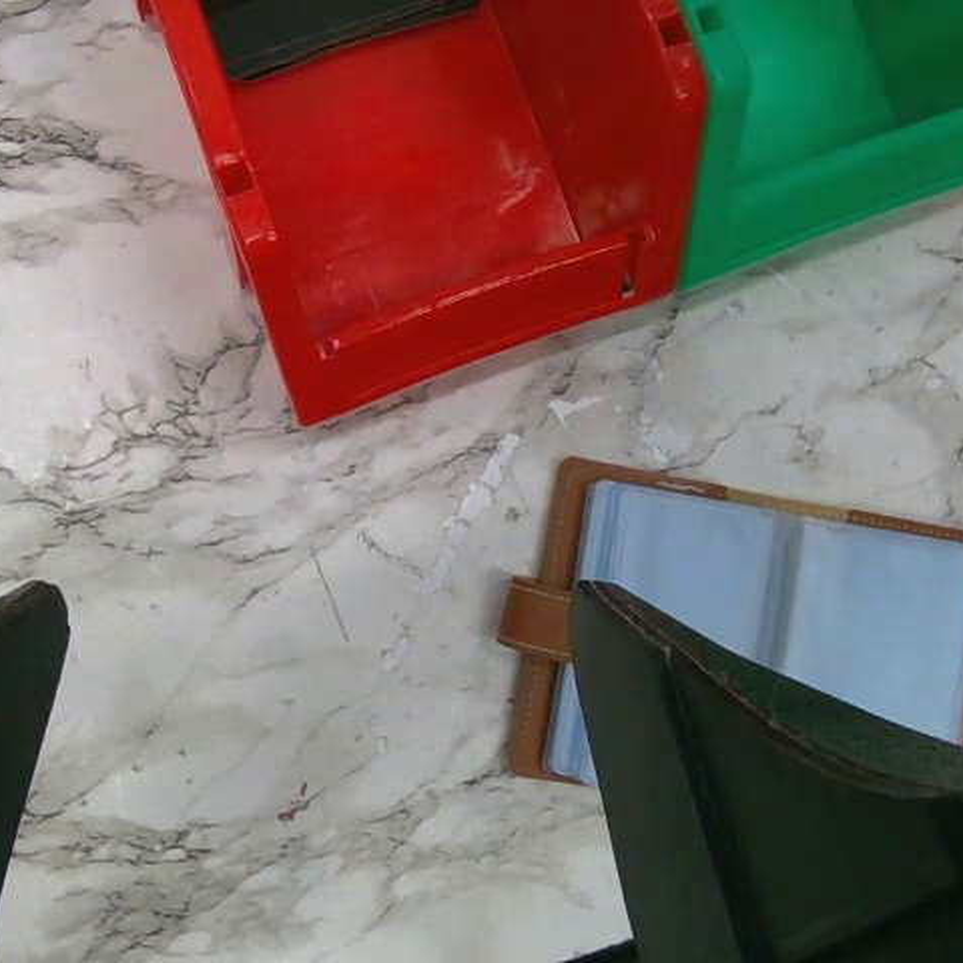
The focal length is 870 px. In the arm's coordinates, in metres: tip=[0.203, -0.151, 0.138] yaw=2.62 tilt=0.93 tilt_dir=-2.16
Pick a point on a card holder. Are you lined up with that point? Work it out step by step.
Card holder: pixel (825, 590)
Where the gripper would land if lowered vertically: (300, 574)
Gap right in the image ≈ 0.170 m
Gap up in the image ≈ -0.007 m
Image right, in the arm's axes = (cos(yaw), sin(yaw)) = (cos(2.62), sin(2.62)) = (-0.867, 0.498)
Image up, in the arm's axes = (-sin(yaw), cos(yaw)) = (-0.498, -0.867)
Move = gap right × image right + gap up × image up = 0.170 × (-0.867, 0.498) + (-0.007) × (-0.498, -0.867) = (-0.144, 0.091) m
Target = tip + move = (0.203, -0.151) + (-0.144, 0.091) = (0.059, -0.060) m
Distance to move = √((-0.144)² + 0.091²) = 0.170 m
Lined up (within 0.02 m)? 0.170 ≥ 0.02, so no
